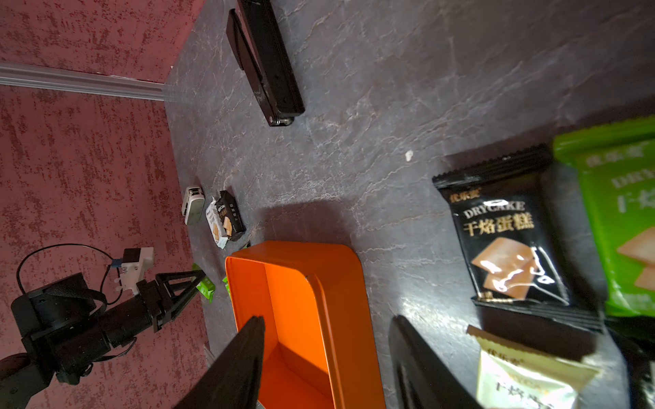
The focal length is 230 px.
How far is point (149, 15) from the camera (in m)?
0.41
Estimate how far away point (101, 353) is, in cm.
34.8
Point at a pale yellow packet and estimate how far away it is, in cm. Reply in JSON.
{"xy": [524, 378], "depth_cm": 12.8}
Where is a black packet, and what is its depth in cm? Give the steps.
Location: (492, 192)
Edge pixels: (490, 160), (537, 316)
Apparent size = sqrt((537 - 490)^2 + (316 - 160)^2) = 163 px
True size: about 8.4 cm
Depth = focal length * true size / apparent size = 230 * 8.4 / 163 = 11.9 cm
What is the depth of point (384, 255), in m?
0.20
